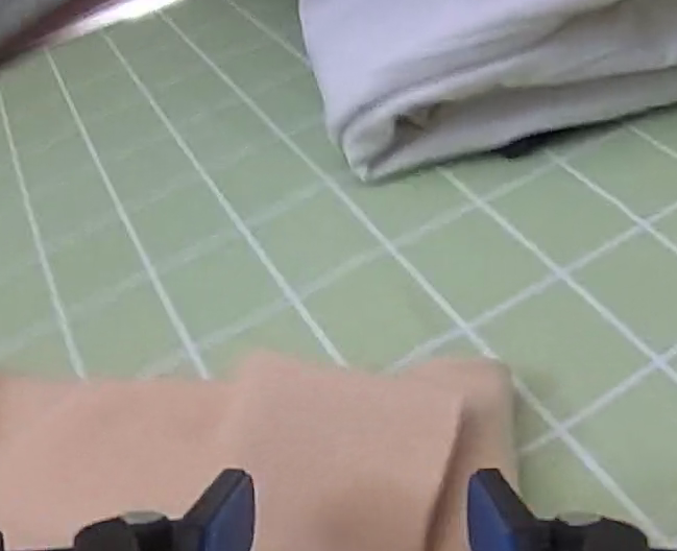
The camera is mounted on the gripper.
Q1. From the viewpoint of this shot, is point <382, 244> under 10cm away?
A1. No

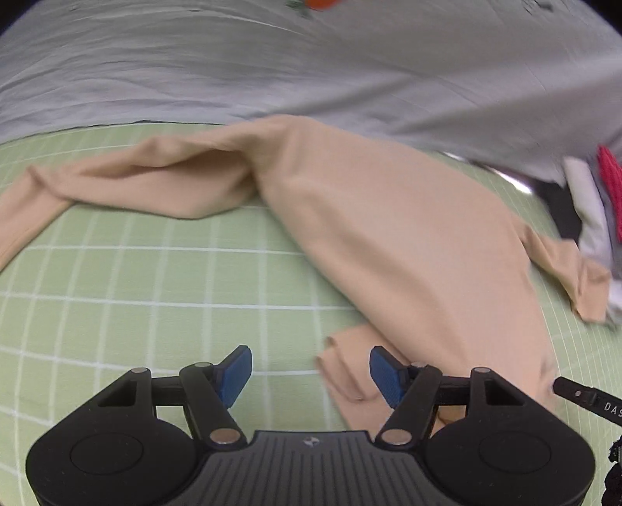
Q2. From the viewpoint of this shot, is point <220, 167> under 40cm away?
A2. Yes

